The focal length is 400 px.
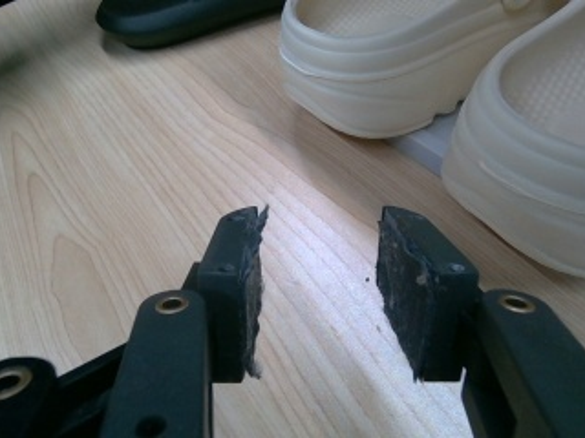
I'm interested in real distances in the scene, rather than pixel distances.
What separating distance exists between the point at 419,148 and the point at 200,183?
11.4 centimetres

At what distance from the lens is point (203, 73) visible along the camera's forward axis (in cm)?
27.0

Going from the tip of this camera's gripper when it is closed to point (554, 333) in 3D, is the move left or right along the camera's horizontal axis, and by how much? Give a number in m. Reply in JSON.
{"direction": "right", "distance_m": 0.034}

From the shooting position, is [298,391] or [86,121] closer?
[298,391]

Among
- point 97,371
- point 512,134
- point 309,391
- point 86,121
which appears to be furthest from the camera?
point 86,121

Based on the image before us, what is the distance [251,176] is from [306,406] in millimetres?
116

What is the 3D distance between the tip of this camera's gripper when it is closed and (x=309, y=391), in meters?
0.07

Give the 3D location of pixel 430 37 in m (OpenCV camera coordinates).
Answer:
(0.055, -0.073, 0.159)

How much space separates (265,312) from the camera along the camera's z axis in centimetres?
16.6

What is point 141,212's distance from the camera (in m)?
0.21

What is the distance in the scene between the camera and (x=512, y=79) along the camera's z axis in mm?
145

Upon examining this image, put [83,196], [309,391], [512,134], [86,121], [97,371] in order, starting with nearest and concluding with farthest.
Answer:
[97,371] < [512,134] < [309,391] < [83,196] < [86,121]

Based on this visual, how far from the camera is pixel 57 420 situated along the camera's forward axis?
58 millimetres

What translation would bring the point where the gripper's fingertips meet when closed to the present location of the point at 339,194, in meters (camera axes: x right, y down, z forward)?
(0.015, -0.019, 0.084)

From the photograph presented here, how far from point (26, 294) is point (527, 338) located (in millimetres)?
209

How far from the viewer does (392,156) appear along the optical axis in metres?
0.20

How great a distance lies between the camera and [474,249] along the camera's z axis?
17.0 cm

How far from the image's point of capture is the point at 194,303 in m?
0.07

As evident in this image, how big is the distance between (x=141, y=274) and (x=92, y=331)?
0.03m

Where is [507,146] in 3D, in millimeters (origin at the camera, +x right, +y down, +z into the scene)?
(66, -22, 122)

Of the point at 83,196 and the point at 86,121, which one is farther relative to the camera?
the point at 86,121

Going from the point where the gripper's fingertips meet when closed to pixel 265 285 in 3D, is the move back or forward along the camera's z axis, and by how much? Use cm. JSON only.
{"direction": "forward", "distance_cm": 6.1}

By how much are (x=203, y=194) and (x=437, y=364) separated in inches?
6.12

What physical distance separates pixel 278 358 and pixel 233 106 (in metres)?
0.16

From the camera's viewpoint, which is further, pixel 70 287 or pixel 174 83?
pixel 174 83

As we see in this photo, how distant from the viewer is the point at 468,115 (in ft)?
0.45

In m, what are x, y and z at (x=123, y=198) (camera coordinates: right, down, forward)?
(-0.092, -0.011, 0.215)
